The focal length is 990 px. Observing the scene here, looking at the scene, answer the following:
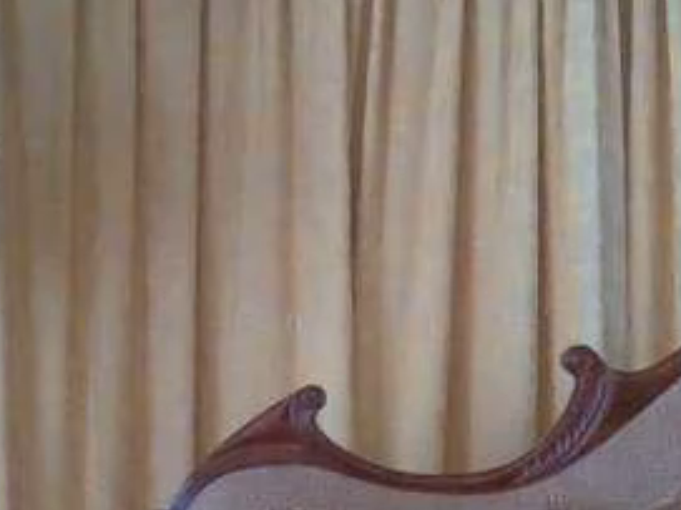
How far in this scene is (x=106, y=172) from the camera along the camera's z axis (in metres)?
2.584

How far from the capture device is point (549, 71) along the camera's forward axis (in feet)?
8.497

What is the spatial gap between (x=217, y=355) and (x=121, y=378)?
255 millimetres

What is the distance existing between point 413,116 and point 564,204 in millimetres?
447

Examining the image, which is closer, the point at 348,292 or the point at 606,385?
the point at 606,385

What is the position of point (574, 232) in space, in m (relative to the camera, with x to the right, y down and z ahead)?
(0.592, -0.052, 2.531)

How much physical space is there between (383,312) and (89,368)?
2.551 ft

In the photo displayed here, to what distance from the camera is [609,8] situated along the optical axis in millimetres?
2608

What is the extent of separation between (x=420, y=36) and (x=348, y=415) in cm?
99.3

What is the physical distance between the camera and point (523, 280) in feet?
8.318

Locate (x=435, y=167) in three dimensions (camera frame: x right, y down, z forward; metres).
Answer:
(0.245, -0.219, 2.579)

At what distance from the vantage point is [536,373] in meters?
2.512

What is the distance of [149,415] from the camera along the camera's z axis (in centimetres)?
254.8

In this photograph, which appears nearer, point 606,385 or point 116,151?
point 606,385

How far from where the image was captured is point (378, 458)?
8.308ft

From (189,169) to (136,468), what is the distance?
0.789 metres

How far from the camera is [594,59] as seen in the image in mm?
2571

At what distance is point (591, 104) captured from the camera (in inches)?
100.69

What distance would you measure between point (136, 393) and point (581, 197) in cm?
124.5

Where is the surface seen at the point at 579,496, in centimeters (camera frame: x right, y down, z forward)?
(47.6, 48.1, 193.1)
